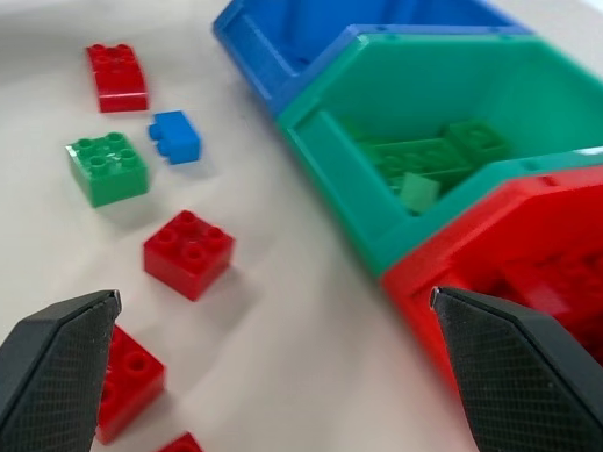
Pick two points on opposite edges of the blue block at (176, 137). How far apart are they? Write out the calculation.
Physical size ≈ 2.4 cm
Edge pixels: (157, 148), (193, 128)
Apparent size = sqrt((193 - 157)^2 + (148 - 128)^2) = 41 px
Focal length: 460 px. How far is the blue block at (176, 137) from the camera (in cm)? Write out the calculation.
Distance from the camera = focal length * physical size / apparent size = 460 * 2.4 / 41 = 26.9 cm
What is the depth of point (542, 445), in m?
0.07
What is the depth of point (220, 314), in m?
0.21
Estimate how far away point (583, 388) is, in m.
0.06
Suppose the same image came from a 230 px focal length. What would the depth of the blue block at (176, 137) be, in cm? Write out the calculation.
Distance from the camera = focal length * physical size / apparent size = 230 * 2.4 / 41 = 13.5 cm
